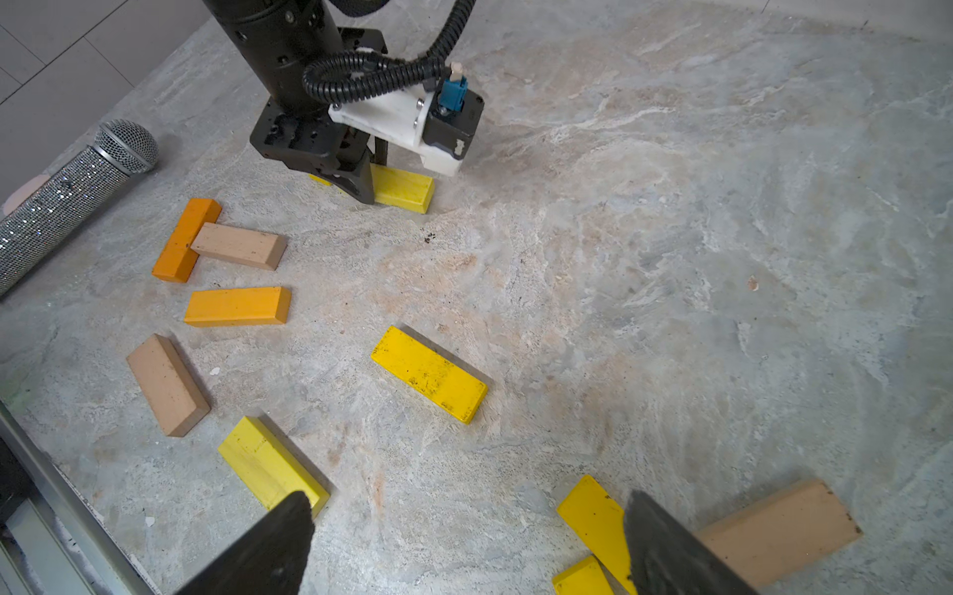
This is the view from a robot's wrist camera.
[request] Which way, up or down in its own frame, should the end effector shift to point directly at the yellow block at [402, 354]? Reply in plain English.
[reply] For pointing at the yellow block at [402, 354], the required vertical shift in the gripper's frame is down.
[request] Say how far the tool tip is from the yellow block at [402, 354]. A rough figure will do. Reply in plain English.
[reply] From the fingertips, the distance to the yellow block at [402, 354] comes to 175 mm.
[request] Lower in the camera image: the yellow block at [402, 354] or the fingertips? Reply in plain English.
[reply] In the camera image, the fingertips appear lower than the yellow block at [402, 354].
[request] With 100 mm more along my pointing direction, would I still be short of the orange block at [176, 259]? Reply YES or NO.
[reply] YES
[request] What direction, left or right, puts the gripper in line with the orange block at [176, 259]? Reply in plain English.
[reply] The lateral correction needed for the orange block at [176, 259] is to the left.
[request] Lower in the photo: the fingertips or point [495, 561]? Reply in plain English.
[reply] Point [495, 561] is lower in the photo.
